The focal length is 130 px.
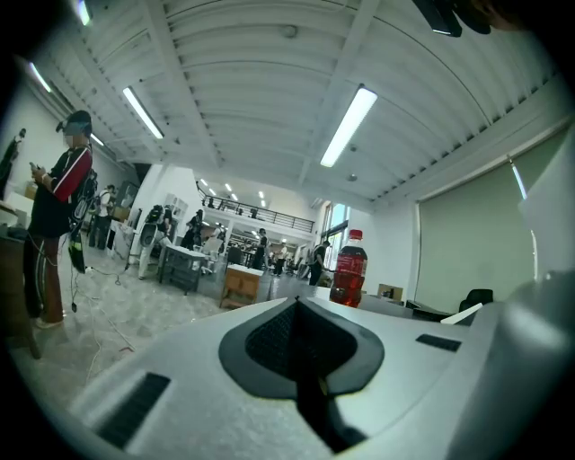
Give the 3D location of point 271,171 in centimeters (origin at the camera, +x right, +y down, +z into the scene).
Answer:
(-43.3, -132.0, 282.6)

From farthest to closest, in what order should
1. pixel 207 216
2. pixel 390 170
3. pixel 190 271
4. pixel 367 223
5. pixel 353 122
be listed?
1. pixel 207 216
2. pixel 367 223
3. pixel 190 271
4. pixel 390 170
5. pixel 353 122

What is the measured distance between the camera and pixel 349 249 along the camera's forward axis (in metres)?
0.25

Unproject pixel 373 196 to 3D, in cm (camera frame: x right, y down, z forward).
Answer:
(189.8, -80.3, 281.5)

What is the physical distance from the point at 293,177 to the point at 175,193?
395.0 centimetres

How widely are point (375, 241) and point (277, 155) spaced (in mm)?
2723

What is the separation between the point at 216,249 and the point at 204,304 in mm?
1268

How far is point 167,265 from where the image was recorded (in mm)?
2173

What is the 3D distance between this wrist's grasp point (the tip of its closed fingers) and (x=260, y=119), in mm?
2266

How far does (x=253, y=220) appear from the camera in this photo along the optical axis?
497.4 centimetres

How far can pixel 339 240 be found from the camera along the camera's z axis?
489.1cm

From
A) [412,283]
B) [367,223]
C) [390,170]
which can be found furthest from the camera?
[367,223]

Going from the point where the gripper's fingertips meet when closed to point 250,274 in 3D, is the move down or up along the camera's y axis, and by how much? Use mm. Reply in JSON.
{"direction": "down", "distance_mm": 665}

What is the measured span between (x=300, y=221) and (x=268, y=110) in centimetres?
400.1

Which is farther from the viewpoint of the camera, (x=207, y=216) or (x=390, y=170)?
(x=207, y=216)

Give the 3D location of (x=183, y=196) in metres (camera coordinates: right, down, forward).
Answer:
(-3.942, -1.268, 4.118)

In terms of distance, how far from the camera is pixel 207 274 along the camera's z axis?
320.4cm

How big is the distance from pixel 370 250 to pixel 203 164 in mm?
4379

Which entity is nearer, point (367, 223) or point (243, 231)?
point (367, 223)

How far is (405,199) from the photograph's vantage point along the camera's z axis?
2.10 metres

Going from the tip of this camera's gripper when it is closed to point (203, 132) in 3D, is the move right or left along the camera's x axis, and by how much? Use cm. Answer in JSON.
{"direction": "left", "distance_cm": 151.9}

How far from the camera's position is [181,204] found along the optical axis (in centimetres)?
407.3

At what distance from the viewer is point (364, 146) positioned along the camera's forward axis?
5.491 feet

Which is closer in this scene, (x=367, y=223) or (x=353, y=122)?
(x=353, y=122)

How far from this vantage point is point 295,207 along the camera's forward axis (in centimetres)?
517.3

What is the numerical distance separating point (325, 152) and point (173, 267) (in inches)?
133.75

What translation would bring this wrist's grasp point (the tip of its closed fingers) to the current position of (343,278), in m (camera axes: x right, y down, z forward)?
(0.089, 0.036, 0.125)
